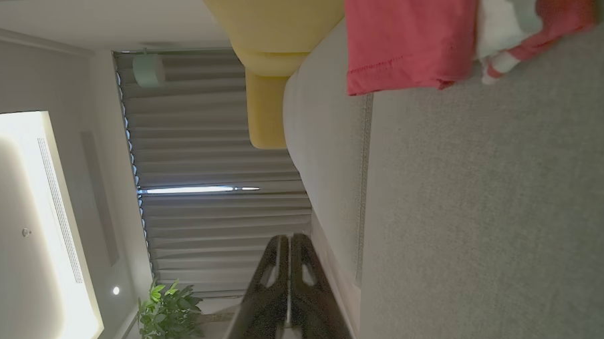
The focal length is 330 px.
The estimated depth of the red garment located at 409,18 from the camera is 19.4 cm.
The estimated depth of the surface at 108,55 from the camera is 331.8 cm.
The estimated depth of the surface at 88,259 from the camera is 304.1 cm.
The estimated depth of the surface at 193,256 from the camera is 388.1 cm.
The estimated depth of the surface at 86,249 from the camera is 303.7 cm.
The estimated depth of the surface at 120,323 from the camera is 345.7 cm.
